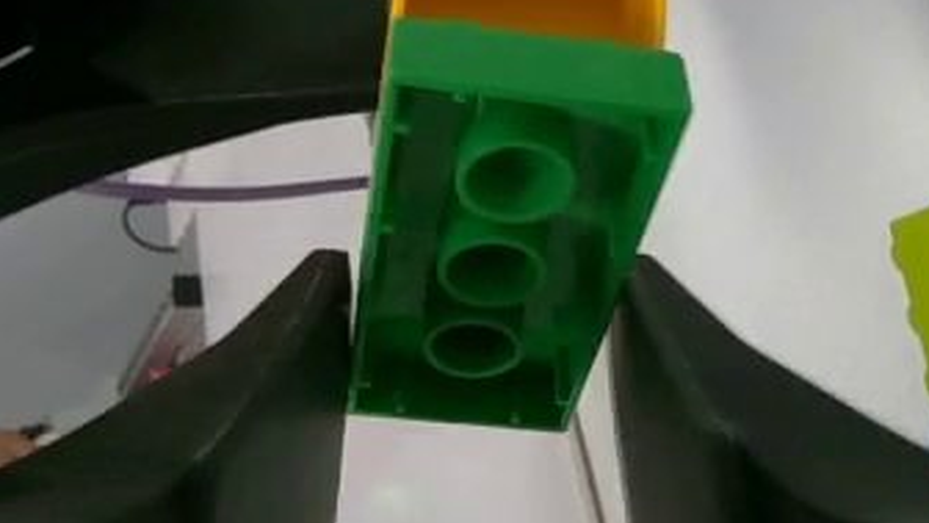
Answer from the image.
How wide is the green brick at [526, 145], so I know how far to open the claw in m?
The true width of the green brick at [526, 145] is 0.030 m.
Give me the range from the camera to the green brick at [526, 145]. Answer in m.
The distance between the lens and the green brick at [526, 145] is 0.113 m.
